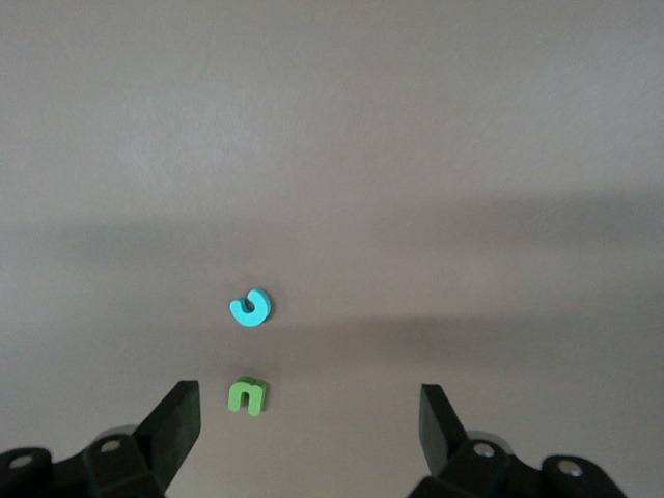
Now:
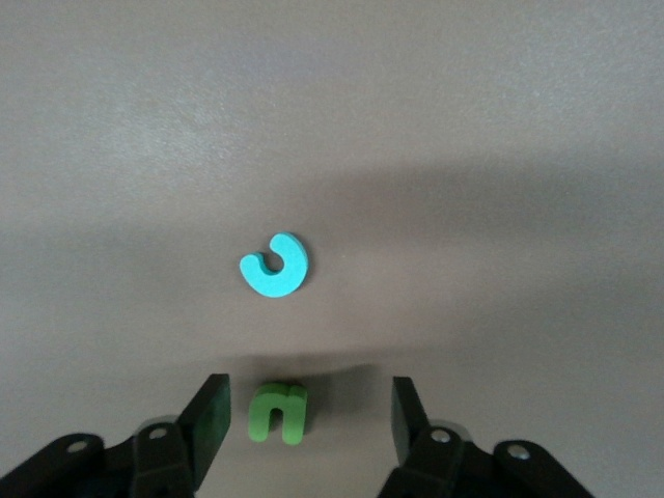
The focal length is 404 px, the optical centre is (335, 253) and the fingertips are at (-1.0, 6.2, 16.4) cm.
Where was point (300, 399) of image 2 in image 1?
[260, 388]
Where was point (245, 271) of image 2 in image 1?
[232, 308]
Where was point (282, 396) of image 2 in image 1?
[249, 385]
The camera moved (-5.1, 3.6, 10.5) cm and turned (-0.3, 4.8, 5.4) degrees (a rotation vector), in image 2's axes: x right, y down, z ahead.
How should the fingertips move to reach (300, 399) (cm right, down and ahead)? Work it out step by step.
In image 1: (260, 388)
Lens distortion: small
Corrected for the turn = (260, 388) rotated by (0.3, -4.8, -5.4) degrees = (238, 396)
Parallax in x = 238 - 300 = -62 px
Pixels from centre = 238 - 335 = -97 px
Depth = (focal length × move right - pixels from centre × move ahead) / parallax = (404 × (-5.1) - (-97) × 10.5) / (-62) = (-2060.4 - (-1018.5)) / (-62) = -1041.9 / (-62) = 16.8 cm
Right of the camera = (x - centre x) × depth / focal length = (300 - 335) × 16.8 / 404 = -1.5 cm
Down from the camera = (y - centre y) × depth / focal length = (399 - 253) × 16.8 / 404 = 6.1 cm
Offset = (right, down, depth) - fingertips = (-1.5, 6.1, 16.8) - (-1.0, 6.2, 16.4) = (-0.5, -0.1, 0.4) cm
Would closing now pinch that exact spot? yes
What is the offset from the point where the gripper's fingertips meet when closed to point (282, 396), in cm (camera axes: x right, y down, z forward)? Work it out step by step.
In image 1: (249, 385)
Lens distortion: small
Corrected for the turn = (249, 385) rotated by (0.3, -4.8, -5.4) degrees = (226, 395)
Parallax in x = 226 - 282 = -56 px
Pixels from centre = 226 - 335 = -109 px
Depth = (focal length × move right - pixels from centre × move ahead) / parallax = (404 × (-5.1) - (-109) × 10.5) / (-56) = (-2060.4 - (-1144.5)) / (-56) = -915.9 / (-56) = 16.4 cm
Right of the camera = (x - centre x) × depth / focal length = (282 - 335) × 16.4 / 404 = -2.2 cm
Down from the camera = (y - centre y) × depth / focal length = (396 - 253) × 16.4 / 404 = 5.8 cm
Offset = (right, down, depth) - fingertips = (-2.2, 5.8, 16.4) - (-1.0, 6.2, 16.4) = (-1.2, -0.4, 0.0) cm
Would closing now pinch that exact spot? yes
